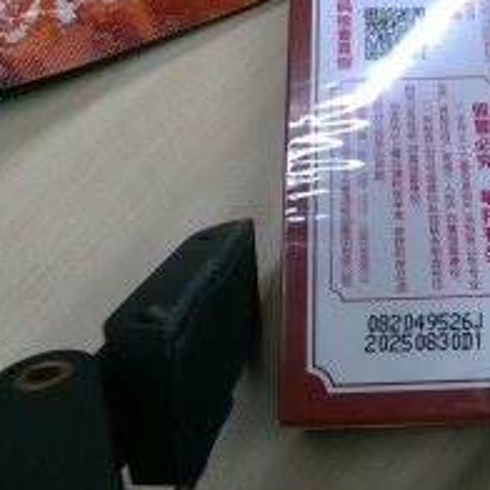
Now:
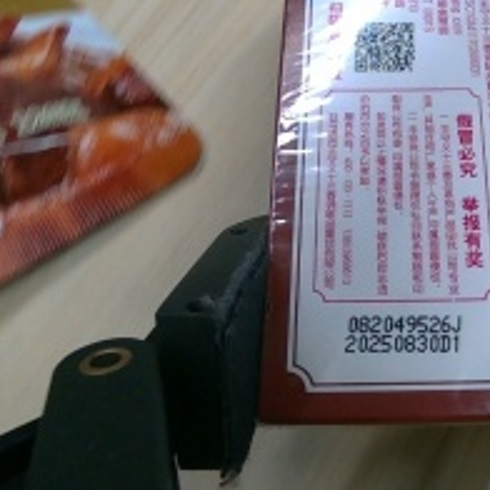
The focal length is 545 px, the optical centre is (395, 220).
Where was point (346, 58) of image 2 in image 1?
moved
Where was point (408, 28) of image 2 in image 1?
moved
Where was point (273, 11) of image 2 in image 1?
out of view
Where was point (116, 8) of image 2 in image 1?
out of view
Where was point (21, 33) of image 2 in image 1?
out of view
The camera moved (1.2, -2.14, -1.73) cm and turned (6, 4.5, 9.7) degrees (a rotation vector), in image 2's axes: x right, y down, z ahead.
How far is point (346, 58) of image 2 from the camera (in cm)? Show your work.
Match in image 1: it moved, so can't triangulate
Estimated depth ~ 9.4 cm
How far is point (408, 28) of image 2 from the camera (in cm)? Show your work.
Match in image 1: it moved, so can't triangulate
Estimated depth ~ 9.7 cm
